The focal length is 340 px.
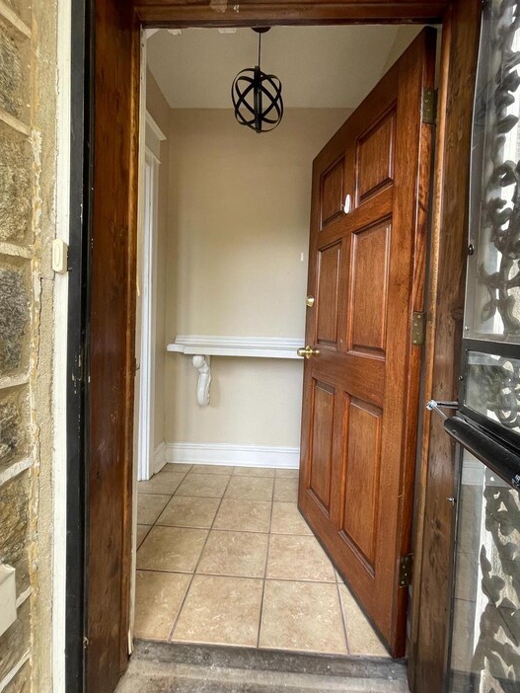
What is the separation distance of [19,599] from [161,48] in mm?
2376

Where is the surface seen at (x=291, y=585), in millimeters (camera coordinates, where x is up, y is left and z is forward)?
(-982, -134, 1401)

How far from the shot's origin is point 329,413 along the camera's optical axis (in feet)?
5.35

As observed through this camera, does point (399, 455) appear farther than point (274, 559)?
No

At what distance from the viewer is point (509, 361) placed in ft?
1.93

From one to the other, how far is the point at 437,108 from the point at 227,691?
1.85 metres

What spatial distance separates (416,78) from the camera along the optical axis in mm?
1002

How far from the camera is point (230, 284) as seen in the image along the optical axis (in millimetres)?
2418

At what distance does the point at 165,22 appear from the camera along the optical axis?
97 centimetres

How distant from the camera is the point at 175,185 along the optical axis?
2377 millimetres

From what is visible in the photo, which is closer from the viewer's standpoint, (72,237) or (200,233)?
(72,237)

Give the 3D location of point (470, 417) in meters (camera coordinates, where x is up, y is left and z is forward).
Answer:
(-0.14, -0.43, 0.68)

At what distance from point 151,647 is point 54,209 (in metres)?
1.36

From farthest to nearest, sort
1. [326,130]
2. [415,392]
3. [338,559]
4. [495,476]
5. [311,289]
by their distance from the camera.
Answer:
[326,130], [311,289], [338,559], [415,392], [495,476]

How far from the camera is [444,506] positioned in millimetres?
849

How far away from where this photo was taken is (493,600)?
66cm

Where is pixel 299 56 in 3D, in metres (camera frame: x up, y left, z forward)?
(1.58, -0.22, 1.78)

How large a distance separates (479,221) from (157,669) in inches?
61.7

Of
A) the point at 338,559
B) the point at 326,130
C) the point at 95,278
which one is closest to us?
the point at 95,278

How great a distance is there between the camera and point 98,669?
3.00 ft

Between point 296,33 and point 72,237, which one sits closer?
point 72,237

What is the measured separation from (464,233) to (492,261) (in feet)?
0.57

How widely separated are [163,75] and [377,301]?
6.41ft
